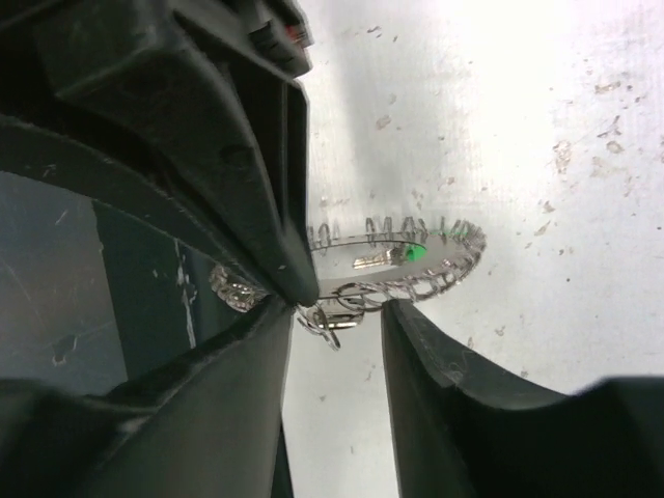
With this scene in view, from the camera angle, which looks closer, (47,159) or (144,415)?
(144,415)

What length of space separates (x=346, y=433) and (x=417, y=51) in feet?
0.973

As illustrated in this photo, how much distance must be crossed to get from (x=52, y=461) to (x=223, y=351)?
58 millimetres

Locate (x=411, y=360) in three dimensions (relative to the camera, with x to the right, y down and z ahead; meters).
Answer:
(0.016, 0.022, 0.089)

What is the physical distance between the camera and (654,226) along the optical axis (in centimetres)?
29.3

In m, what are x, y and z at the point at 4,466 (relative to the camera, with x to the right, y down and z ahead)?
(-0.022, 0.015, 0.031)

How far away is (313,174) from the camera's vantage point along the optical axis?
13.20 inches

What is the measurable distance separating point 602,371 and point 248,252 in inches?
11.57

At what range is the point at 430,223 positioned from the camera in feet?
1.061

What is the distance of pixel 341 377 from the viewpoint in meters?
0.360

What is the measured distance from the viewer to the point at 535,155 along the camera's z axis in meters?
0.300

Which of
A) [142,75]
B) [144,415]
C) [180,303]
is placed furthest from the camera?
[180,303]

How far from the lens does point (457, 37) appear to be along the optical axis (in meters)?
0.298

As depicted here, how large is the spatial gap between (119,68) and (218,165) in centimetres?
3.9

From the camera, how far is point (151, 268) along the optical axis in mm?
378

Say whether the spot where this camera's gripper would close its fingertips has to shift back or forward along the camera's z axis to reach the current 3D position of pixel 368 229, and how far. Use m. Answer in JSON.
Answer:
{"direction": "forward", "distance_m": 0.185}

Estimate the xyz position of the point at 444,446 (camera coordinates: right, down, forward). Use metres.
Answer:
(0.015, 0.027, 0.061)

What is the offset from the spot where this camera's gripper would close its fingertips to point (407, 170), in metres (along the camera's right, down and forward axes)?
(0.053, -0.074, 0.171)

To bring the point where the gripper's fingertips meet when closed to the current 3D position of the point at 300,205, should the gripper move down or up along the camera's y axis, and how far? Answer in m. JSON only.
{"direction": "up", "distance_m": 0.034}

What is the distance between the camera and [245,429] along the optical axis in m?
0.085

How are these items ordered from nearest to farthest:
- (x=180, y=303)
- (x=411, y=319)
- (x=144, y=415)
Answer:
(x=144, y=415) < (x=411, y=319) < (x=180, y=303)

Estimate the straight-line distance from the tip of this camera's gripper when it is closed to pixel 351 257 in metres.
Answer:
0.189

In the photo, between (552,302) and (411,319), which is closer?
(411,319)

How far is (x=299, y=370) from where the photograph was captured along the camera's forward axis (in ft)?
1.205

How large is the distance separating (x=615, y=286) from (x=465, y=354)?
272 mm

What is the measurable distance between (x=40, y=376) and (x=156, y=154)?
1.355ft

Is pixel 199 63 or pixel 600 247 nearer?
pixel 199 63
